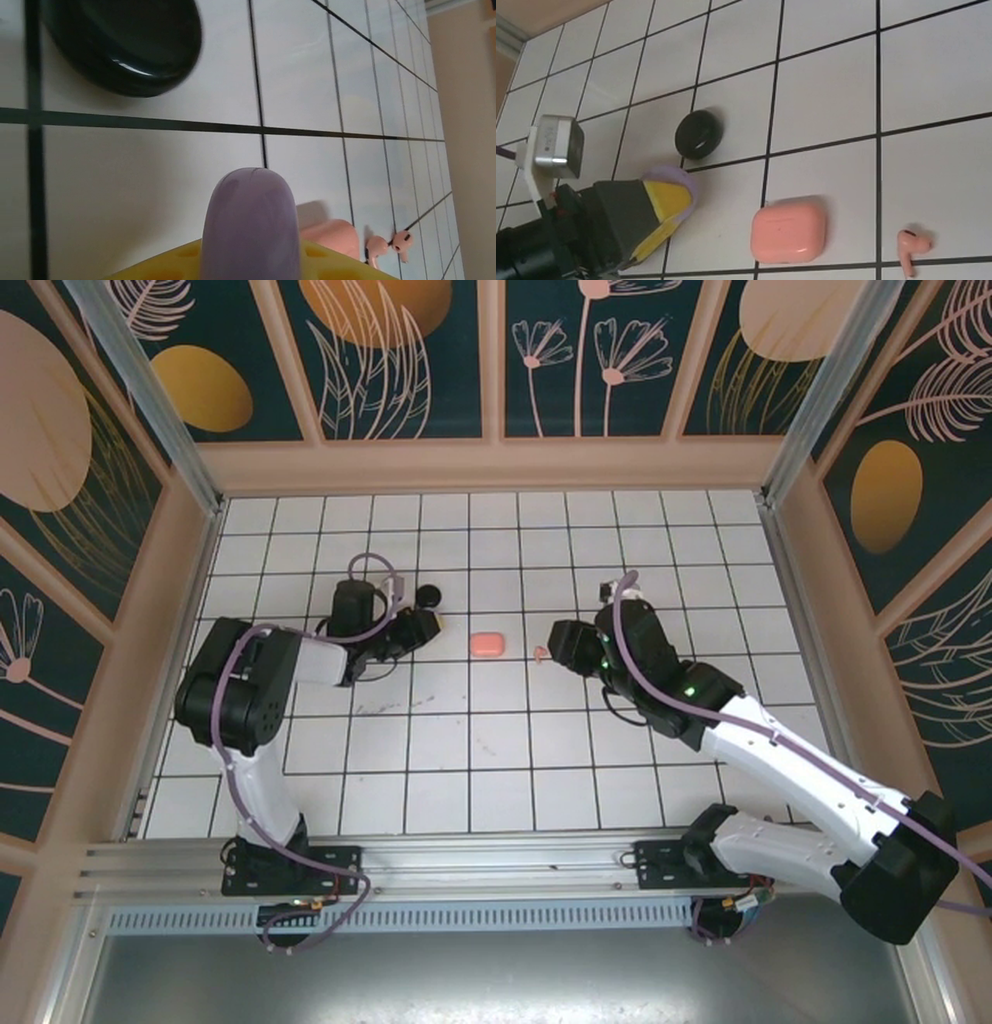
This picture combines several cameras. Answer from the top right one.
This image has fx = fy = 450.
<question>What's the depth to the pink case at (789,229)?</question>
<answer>Approximately 328 mm.</answer>
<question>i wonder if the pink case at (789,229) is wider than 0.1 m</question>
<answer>No.</answer>
